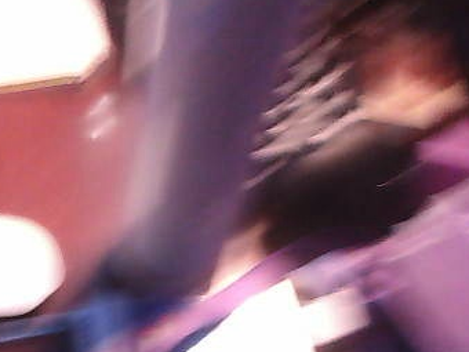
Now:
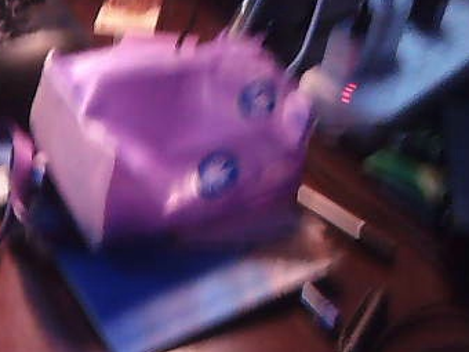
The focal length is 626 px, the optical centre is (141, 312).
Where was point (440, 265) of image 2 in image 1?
out of view
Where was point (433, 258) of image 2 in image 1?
out of view
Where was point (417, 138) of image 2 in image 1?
out of view
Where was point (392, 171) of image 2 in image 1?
out of view
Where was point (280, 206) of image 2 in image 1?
out of view
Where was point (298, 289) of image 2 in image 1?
out of view
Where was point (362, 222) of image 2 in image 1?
out of view
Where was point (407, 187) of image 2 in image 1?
out of view
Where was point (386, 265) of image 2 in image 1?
out of view
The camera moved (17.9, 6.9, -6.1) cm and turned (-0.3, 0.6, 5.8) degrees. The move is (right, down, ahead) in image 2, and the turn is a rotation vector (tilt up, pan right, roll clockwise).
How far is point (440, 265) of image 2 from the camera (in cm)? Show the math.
Match in image 1: out of view, so can't triangulate
Depth by eye: about 37.6 cm
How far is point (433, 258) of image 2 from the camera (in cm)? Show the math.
Match in image 1: out of view, so can't triangulate
Depth by eye: about 37.9 cm
